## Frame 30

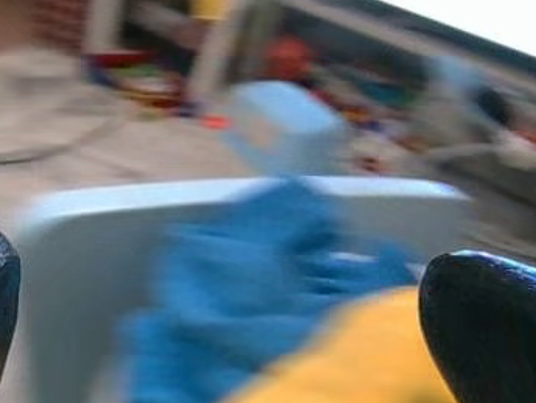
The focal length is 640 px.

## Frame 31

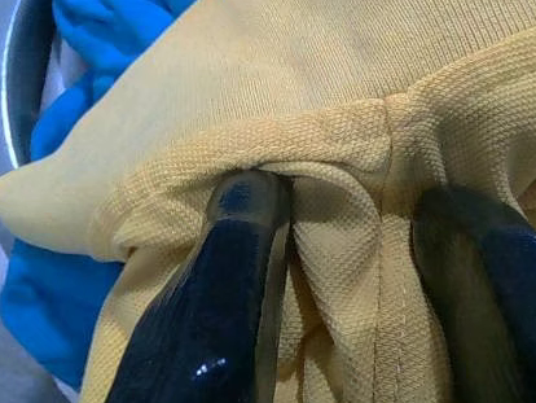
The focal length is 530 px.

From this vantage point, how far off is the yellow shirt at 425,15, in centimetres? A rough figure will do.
9
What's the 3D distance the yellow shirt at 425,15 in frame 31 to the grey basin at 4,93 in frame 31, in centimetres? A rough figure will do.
15
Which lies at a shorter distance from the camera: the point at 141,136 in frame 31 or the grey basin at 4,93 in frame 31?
point at 141,136 in frame 31
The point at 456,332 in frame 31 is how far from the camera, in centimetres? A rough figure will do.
8
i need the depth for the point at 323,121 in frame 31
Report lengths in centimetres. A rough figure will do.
9
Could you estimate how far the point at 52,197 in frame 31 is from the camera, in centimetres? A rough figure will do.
13
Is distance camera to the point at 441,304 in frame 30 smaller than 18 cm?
yes
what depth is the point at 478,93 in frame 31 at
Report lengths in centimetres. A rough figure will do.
8
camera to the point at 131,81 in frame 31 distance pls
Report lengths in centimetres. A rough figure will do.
15
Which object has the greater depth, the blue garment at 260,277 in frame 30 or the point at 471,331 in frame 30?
blue garment at 260,277 in frame 30
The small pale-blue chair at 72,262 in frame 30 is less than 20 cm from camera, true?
no
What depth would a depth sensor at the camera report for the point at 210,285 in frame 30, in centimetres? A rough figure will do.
34
